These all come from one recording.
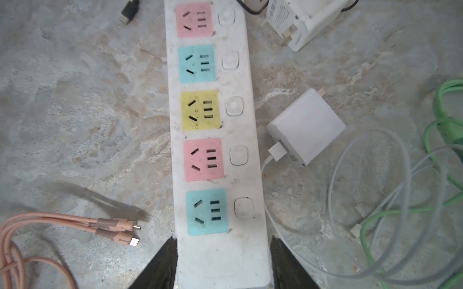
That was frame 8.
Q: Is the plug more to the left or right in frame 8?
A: left
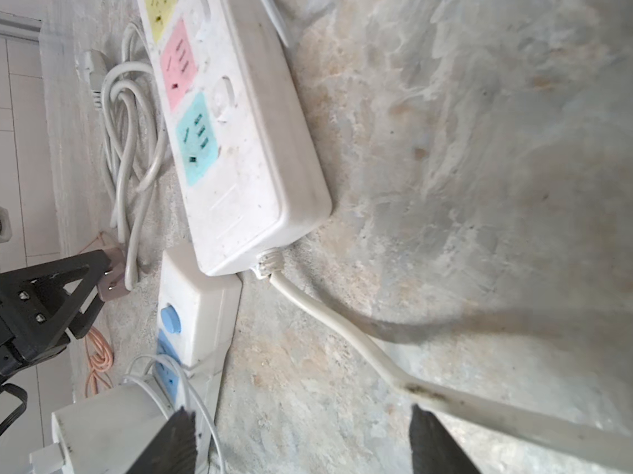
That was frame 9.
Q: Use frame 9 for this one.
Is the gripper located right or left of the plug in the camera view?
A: right
